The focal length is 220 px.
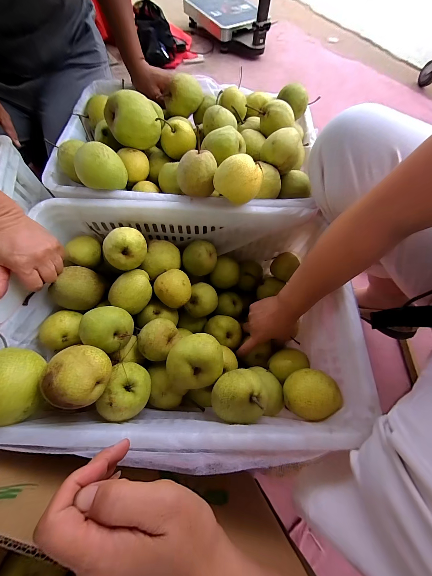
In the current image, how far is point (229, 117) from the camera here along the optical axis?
1.485 feet

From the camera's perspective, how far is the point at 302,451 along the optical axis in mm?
260

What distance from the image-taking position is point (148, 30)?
103.6 centimetres

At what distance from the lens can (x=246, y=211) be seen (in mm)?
398

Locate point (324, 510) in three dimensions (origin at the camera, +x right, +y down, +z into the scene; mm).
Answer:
(117, 240, 241)

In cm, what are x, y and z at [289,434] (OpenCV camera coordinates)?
(8.8, 17.4, 26.5)

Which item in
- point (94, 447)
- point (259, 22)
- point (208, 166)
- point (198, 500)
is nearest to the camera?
point (198, 500)

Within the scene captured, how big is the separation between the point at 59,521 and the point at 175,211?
0.382 meters

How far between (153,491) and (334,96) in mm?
1504

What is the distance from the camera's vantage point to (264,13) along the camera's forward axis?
3.516 ft

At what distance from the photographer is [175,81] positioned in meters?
0.479

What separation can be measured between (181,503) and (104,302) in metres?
0.351

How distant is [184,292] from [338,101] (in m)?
1.281

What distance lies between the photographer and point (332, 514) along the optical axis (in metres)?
0.232

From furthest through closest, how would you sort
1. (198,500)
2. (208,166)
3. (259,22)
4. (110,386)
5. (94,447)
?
(259,22) → (208,166) → (110,386) → (94,447) → (198,500)

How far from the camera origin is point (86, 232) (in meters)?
0.453

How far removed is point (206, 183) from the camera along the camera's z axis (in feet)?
1.229

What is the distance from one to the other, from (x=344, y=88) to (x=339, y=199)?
45.59 inches

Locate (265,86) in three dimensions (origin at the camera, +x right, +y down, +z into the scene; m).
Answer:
(0.259, -1.064, 1.178)

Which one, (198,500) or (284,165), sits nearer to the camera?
(198,500)

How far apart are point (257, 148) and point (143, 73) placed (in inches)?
12.50

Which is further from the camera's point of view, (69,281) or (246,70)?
(246,70)

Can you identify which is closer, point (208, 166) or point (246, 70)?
point (208, 166)
